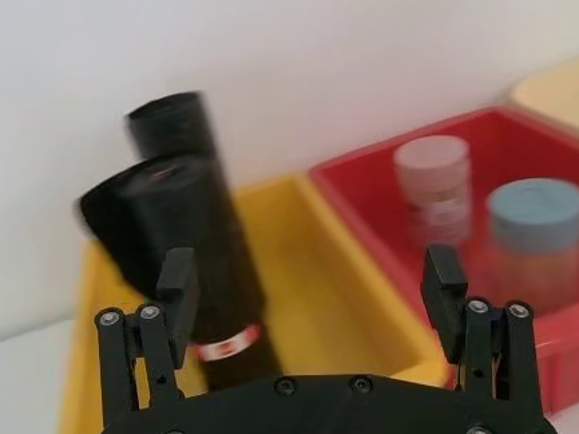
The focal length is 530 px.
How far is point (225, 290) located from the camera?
262 millimetres

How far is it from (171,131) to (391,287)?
161 millimetres

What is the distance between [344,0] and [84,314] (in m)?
0.305

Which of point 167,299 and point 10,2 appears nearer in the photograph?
point 167,299

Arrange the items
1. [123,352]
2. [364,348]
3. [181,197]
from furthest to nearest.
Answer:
[364,348]
[181,197]
[123,352]

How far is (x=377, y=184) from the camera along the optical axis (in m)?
0.467

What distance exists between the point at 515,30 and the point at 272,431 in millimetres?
466

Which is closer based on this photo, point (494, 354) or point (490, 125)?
point (494, 354)

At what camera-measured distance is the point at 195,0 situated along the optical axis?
393mm

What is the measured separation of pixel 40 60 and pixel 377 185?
0.288m

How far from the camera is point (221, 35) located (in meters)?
0.410

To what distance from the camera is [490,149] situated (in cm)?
47.7

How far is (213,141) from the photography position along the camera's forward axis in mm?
349

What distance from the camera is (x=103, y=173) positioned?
0.442m

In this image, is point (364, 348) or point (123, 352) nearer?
point (123, 352)

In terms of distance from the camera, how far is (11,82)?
1.280 ft

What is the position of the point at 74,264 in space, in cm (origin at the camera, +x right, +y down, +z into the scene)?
(-19.6, 4.3, 47.9)

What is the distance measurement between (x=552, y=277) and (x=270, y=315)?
20.0cm

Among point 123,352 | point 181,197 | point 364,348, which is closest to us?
point 123,352

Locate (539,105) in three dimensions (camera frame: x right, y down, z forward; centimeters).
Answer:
(23.6, -10.5, 49.3)

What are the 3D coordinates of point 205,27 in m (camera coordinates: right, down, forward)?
(-0.065, -0.145, 0.404)

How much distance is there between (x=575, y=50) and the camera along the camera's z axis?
1.628ft

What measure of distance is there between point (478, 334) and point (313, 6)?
0.337m
